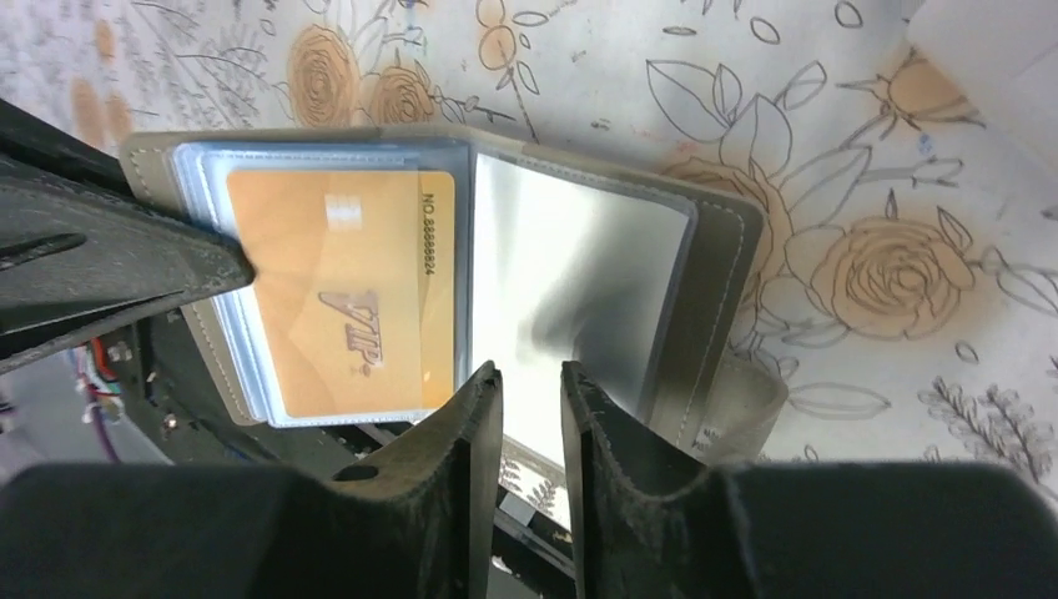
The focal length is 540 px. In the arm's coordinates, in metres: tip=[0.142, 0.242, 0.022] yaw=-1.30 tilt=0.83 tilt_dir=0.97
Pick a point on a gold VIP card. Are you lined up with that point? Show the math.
Gold VIP card: pixel (347, 231)
Where the gripper would land, going straight down: (540, 367)
Error right in the picture ≈ -0.038 m
Error up in the picture ≈ 0.039 m
Picture right, in the arm's axes = (cos(yaw), sin(yaw)) = (cos(-1.30), sin(-1.30)) = (0.267, -0.964)
Picture up, in the arm's axes = (-sin(yaw), cos(yaw)) = (0.964, 0.267)
Move = error right × picture right + error up × picture up = -0.038 × (0.267, -0.964) + 0.039 × (0.964, 0.267) = (0.027, 0.047) m
Goal = tip + move = (0.142, 0.242) + (0.027, 0.047) = (0.169, 0.289) m
Distance to move = √(0.027² + 0.047²) = 0.054 m
Lined up (within 0.02 m)? 0.054 ≥ 0.02, so no
